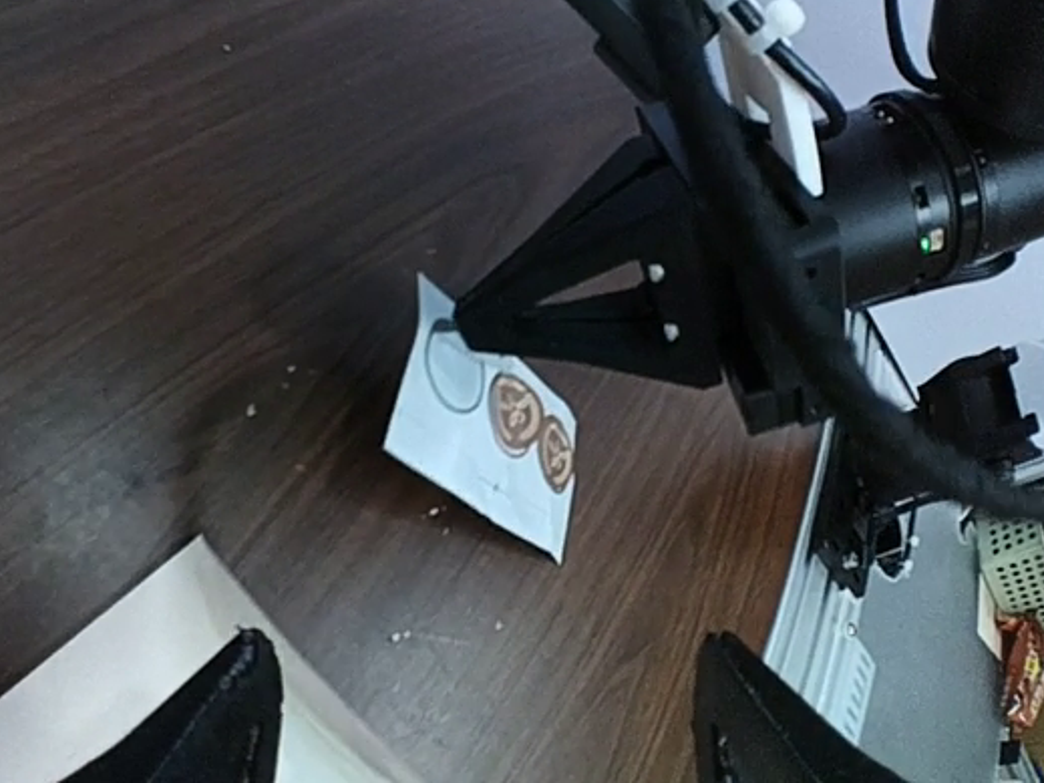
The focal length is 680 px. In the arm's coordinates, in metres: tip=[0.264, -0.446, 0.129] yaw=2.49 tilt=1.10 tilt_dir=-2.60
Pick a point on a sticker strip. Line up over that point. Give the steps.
Sticker strip: pixel (483, 441)
Going straight down, the gripper lands at: (253, 669)
Gap right in the image ~ 0.063 m
Gap up in the image ~ 0.082 m
Image right, in the arm's axes = (cos(yaw), sin(yaw)) = (cos(2.49), sin(2.49)) = (-0.795, 0.606)
Image up, in the arm's axes = (-sin(yaw), cos(yaw)) = (-0.606, -0.795)
Move = gap right * image right + gap up * image up = 0.063 * (-0.795, 0.606) + 0.082 * (-0.606, -0.795) = (-0.100, -0.027) m
Goal = tip + move = (0.264, -0.446) + (-0.100, -0.027) = (0.164, -0.473) m
Length of the move = sqrt((-0.100)**2 + (-0.027)**2) = 0.104 m
Lined up before moving (within 0.02 m)? 0.104 >= 0.02, so no
